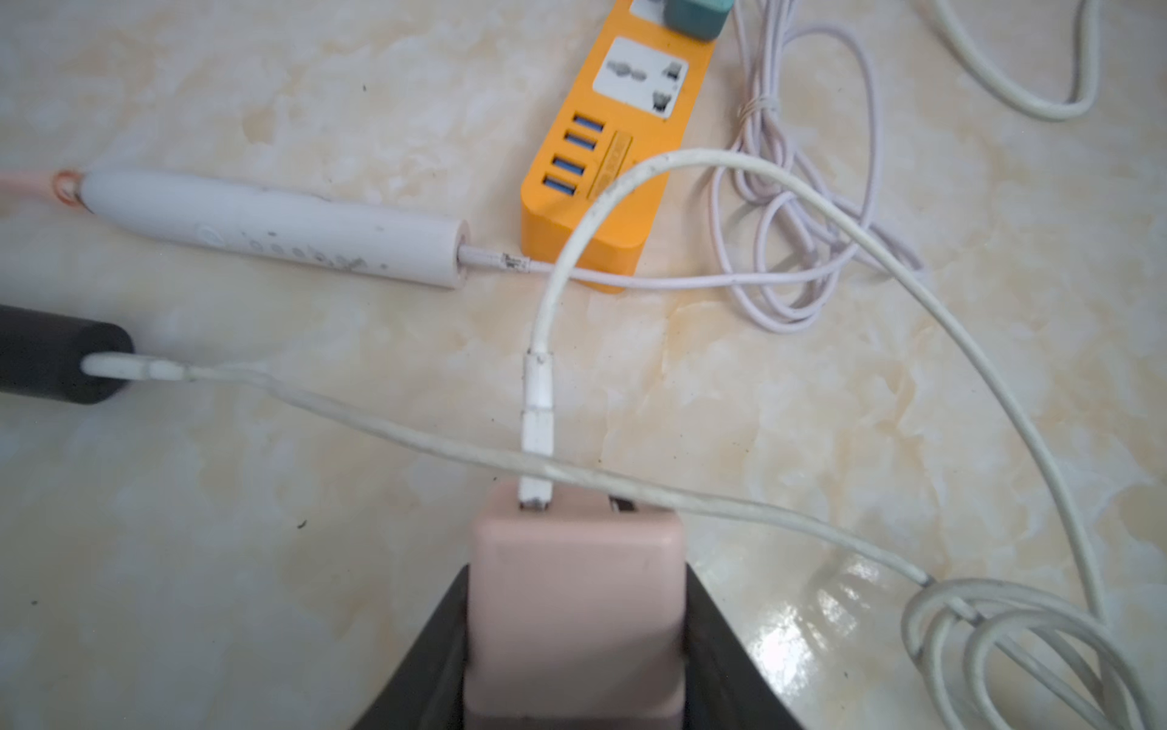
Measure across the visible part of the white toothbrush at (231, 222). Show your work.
Physical span ≈ 2.3 cm
Edge pixels: (227, 250), (239, 183)
Span in pixels = sqrt((239 - 227)^2 + (250 - 183)^2) = 68 px
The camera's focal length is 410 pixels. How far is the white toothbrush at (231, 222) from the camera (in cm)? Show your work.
Depth = focal length * physical span / span in pixels = 410 * 2.3 / 68 = 13.9 cm
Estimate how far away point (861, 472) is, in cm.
15.3
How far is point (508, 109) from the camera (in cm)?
19.4
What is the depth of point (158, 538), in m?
0.125
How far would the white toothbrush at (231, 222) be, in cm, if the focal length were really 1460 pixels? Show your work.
Depth = focal length * physical span / span in pixels = 1460 * 2.3 / 68 = 49.4 cm
